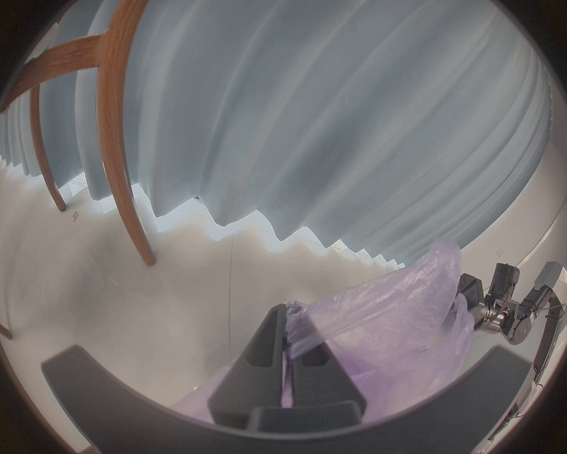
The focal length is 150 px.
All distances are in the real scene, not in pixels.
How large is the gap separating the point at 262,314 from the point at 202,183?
381 millimetres

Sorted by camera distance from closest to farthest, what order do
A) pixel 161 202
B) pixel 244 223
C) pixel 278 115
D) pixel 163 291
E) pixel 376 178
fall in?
pixel 278 115 < pixel 163 291 < pixel 161 202 < pixel 376 178 < pixel 244 223

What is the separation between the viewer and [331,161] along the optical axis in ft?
0.988

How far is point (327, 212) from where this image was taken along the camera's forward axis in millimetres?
526

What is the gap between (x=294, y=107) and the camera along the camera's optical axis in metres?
0.232

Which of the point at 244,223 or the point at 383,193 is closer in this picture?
the point at 383,193

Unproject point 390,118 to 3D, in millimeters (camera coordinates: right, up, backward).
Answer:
(198, 200, -208)

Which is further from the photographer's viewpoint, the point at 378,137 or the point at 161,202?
the point at 161,202

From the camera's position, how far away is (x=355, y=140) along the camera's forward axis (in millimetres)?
257

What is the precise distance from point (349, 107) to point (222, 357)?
0.581 meters

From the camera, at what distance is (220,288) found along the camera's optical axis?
13.61 inches

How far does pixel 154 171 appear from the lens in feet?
0.813

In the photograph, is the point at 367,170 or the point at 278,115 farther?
the point at 367,170

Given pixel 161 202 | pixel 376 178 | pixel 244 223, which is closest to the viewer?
pixel 161 202

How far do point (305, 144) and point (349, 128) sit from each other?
0.103m

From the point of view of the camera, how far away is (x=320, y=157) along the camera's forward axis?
1.022 feet

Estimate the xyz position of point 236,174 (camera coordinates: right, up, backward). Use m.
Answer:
(-0.096, 0.107, -0.296)

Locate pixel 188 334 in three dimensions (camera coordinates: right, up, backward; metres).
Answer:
(-0.198, -0.224, -0.245)

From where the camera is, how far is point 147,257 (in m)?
0.251

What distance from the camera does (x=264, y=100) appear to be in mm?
191

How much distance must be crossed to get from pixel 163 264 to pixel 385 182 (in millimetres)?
629

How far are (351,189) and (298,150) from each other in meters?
0.222

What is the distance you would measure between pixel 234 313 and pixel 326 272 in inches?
15.04
